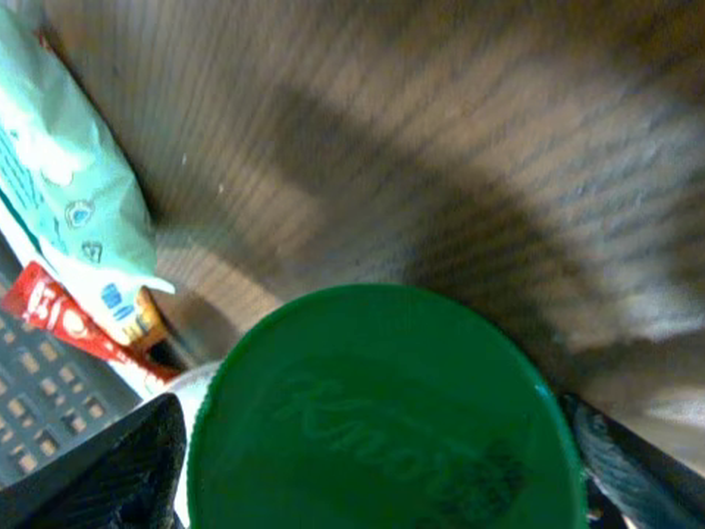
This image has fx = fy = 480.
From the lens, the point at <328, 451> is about 7.6 centimetres away.
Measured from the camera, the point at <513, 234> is 8.0 centimetres away.
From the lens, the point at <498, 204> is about 7.9 centimetres away.
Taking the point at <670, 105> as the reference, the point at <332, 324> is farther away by 3.3 centimetres.
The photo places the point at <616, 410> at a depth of 8.5 centimetres.
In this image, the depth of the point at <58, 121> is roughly 17.2 centimetres.
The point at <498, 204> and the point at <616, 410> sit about 4.4 centimetres from each other.
